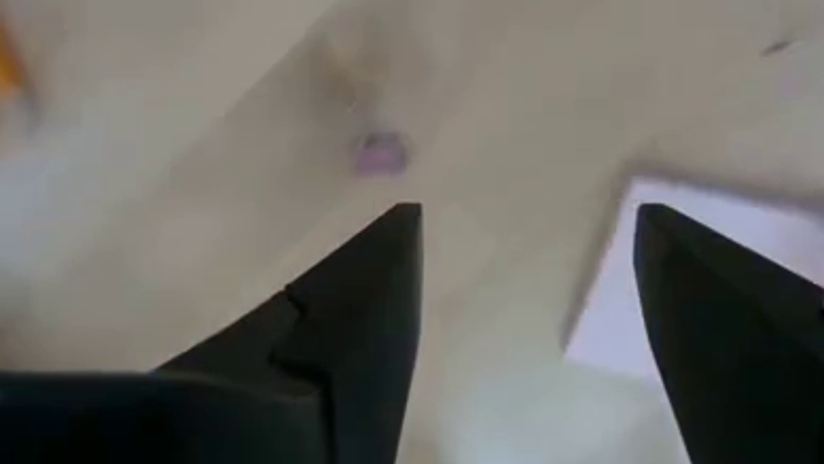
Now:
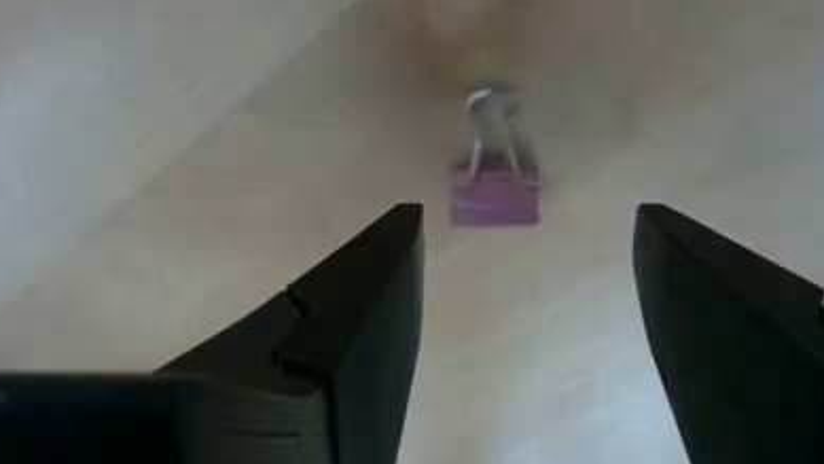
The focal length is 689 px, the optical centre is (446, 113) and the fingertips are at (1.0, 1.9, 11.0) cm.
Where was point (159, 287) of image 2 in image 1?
[162, 256]
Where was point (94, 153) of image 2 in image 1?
[135, 153]
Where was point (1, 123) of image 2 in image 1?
[82, 137]
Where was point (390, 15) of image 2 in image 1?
[307, 61]
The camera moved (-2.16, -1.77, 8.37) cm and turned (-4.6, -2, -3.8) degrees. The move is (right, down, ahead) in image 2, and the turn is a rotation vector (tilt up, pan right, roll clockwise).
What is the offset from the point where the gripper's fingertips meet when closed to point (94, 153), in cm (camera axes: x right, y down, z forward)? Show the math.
In image 1: (135, 153)
Lens distortion: small
Without the rotation = (135, 153) rotated by (4.6, 2, 3.8) degrees = (163, 78)
Parallax in y = 78 − 153 = -75 px
Pixels from centre = 78 − 113 = -35 px
Depth = (focal length × move down − pixels from centre × move ahead) / parallax = (689 × (-1.77) − (-35) × 8.37) / (-75) = (-1219.53 − (-292.95)) / (-75) = -926.58 / (-75) = 12.4 cm
Right of the camera = (x − centre x) × depth / focal length = (94 − 446) × 12.4 / 689 = -6.3 cm
Down from the camera = (y − centre y) × depth / focal length = (153 − 113) × 12.4 / 689 = 0.7 cm
Offset = (right, down, depth) − fingertips = (-6.3, 0.7, 12.4) − (1.0, 1.9, 11.0) = (-7.3, -1.2, 1.4) cm
Would closing now pinch that exact spot? no
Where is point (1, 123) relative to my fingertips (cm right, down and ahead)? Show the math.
In image 1: (82, 137)
Lens distortion: small
Without the rotation = (82, 137) rotated by (4.6, 2, 3.8) degrees = (113, 59)
Parallax in x = 113 − 1 = 112 px
Pixels from centre = 113 − 446 = -333 px
Depth = (focal length × move right − pixels from centre × move ahead) / parallax = (689 × (-2.16) − (-333) × 8.37) / 112 = (-1488.24 − (-2787.21)) / 112 = 1298.97 / 112 = 11.6 cm
Right of the camera = (x − centre x) × depth / focal length = (1 − 446) × 11.6 / 689 = -7.5 cm
Down from the camera = (y − centre y) × depth / focal length = (123 − 113) × 11.6 / 689 = 0.2 cm
Offset = (right, down, depth) − fingertips = (-7.5, 0.2, 11.6) − (1.0, 1.9, 11.0) = (-8.5, -1.7, 0.6) cm
Would closing now pinch that exact spot? no
